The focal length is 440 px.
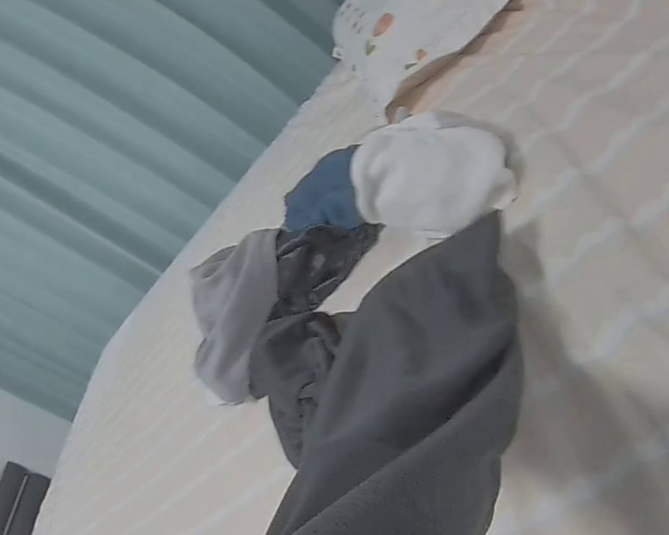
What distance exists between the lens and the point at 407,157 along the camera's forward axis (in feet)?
1.44

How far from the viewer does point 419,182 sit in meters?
0.43

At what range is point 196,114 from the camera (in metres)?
1.61

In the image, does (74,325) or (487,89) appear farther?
(74,325)

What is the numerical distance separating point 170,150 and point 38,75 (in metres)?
0.60

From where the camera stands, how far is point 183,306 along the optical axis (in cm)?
109.1

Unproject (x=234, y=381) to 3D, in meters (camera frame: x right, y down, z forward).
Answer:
(-0.124, 0.143, 0.538)

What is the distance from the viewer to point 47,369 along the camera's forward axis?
2.34 metres

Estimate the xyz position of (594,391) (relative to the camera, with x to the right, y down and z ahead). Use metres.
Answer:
(0.166, 0.069, 0.260)

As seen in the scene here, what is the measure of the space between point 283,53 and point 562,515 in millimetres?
1601

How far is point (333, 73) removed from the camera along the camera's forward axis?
4.041 ft

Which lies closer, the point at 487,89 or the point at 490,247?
the point at 490,247

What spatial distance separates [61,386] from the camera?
2444 mm

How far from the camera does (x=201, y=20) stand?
1.42 m

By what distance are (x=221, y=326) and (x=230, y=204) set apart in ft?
2.84

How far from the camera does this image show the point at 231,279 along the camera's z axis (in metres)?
0.56

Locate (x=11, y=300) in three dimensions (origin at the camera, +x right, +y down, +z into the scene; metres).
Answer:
(-1.745, 0.114, 2.003)

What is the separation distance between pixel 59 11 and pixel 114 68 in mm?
294

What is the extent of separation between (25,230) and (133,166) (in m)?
0.68

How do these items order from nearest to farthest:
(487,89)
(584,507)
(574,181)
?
(584,507) < (574,181) < (487,89)

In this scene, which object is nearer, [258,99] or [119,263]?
[258,99]

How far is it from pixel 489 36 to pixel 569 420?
0.59 meters

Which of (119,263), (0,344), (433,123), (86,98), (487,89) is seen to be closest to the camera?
(433,123)
